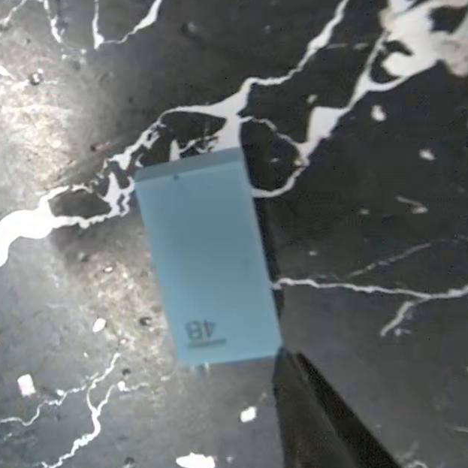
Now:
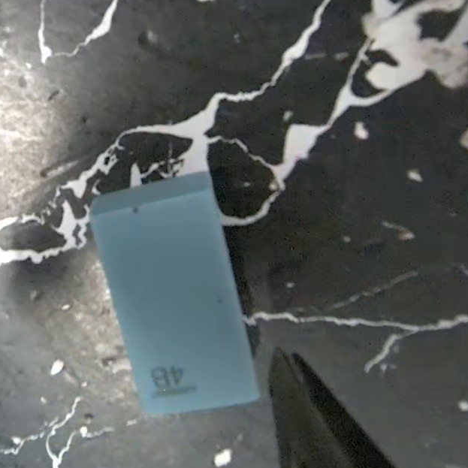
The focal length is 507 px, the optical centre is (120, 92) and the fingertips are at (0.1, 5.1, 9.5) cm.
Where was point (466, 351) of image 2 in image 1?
out of view
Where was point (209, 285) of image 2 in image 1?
[239, 252]
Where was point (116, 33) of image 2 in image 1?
[160, 23]
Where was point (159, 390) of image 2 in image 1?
[193, 342]
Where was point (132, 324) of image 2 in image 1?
[169, 286]
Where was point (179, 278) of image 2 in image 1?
[212, 244]
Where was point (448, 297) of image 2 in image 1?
[458, 268]
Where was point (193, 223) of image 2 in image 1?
[226, 194]
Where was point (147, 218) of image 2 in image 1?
[185, 188]
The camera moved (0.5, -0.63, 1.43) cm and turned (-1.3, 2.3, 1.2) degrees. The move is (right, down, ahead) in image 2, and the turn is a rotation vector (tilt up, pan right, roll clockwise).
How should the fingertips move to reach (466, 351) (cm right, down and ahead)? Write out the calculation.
Same point in image 1: out of view, so can't triangulate
Estimated depth: about 10.5 cm
Right of the camera: about 7.2 cm
Down from the camera: about 5.0 cm
From the fingertips = (right, down, depth) - fingertips = (7.2, 5.0, 10.5) - (0.1, 5.1, 9.5) = (7.1, -0.1, 1.0) cm
Between the fingers? no
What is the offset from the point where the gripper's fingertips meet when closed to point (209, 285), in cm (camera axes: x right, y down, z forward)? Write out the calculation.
Same point in image 1: (239, 252)
Lens distortion: small
Corrected for the turn = (239, 252) rotated by (1.3, -2.3, -1.2) degrees = (220, 236)
Disparity in y = 236 - 285 = -49 px
Pixels from centre = 236 - 92 = 144 px
Depth = (focal length * move down - pixels from centre * move ahead) / disparity = (507 * (-0.63) - 144 * 1.43) / (-49) = (-319.41 - 205.92) / (-49) = -525.33 / (-49) = 10.7 cm
Right of the camera: about 1.9 cm
Down from the camera: about 3.8 cm
From the fingertips = (right, down, depth) - fingertips = (1.9, 3.8, 10.7) - (0.1, 5.1, 9.5) = (1.8, -1.3, 1.2) cm
Between the fingers? no
